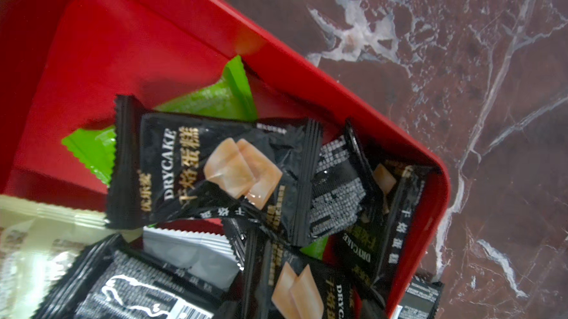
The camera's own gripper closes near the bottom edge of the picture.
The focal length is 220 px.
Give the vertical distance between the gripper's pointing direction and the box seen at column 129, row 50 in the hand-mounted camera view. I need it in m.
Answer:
up: 0.097 m
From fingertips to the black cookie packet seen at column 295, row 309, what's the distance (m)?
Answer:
0.003 m
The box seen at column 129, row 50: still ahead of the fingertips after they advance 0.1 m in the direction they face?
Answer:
no
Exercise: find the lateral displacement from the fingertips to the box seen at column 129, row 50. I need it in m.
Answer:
left: 0.081 m
